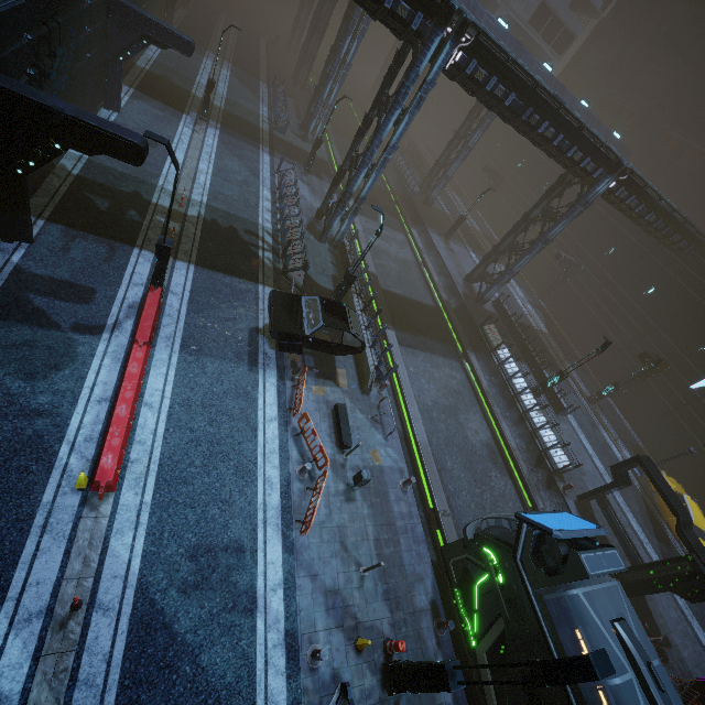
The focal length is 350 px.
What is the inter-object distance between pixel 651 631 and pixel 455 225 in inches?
1196

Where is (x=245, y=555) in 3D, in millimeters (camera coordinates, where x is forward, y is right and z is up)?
(9469, -2885, -5459)

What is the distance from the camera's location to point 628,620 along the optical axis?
30.6 ft

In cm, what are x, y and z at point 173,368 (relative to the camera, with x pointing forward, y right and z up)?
(1173, -595, -53)

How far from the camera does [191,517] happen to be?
9391 millimetres

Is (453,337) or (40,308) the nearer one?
(40,308)

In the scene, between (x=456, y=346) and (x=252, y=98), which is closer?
(x=456, y=346)

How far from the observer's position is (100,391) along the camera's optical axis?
10.2m

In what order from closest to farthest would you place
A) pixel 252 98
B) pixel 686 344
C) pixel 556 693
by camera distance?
pixel 556 693, pixel 686 344, pixel 252 98

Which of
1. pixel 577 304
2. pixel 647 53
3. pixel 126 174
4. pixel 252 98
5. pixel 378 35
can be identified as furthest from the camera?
pixel 378 35

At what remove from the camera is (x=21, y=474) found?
26.9 feet

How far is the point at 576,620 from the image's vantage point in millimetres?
10234

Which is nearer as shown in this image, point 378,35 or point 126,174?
point 126,174

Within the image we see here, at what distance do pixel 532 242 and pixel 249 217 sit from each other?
18.9 m

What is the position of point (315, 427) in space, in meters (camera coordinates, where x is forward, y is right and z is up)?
(13.12, -1.37, -2.81)

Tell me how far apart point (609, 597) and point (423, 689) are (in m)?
12.7

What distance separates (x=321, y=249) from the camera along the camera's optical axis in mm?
21188

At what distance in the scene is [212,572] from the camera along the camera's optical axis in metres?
8.88

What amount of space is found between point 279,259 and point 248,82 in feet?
85.3

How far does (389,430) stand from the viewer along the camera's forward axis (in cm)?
1495

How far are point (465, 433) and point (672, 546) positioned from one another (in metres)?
14.4

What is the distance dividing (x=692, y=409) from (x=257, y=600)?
105 feet

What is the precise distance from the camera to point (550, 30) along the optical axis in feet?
158
